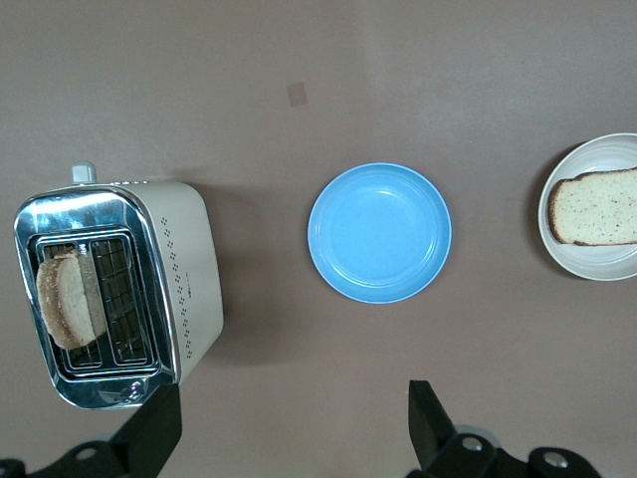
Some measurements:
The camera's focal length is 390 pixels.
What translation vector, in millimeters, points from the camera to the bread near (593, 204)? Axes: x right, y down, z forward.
(370, -53, 519)
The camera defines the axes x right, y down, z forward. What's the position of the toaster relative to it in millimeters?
(-183, -9, 393)
